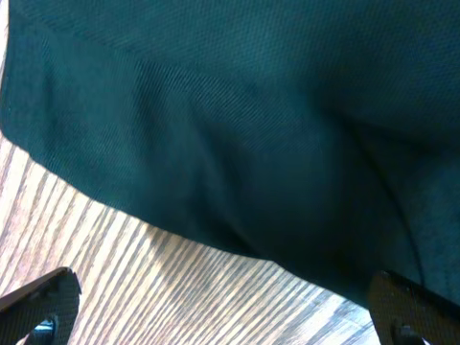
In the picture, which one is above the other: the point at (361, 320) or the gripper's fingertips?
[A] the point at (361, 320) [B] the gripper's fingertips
B
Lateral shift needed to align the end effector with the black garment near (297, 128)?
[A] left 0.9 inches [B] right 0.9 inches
B
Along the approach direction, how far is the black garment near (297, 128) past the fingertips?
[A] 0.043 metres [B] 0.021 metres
B
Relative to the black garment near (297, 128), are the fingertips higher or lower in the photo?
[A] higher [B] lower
B
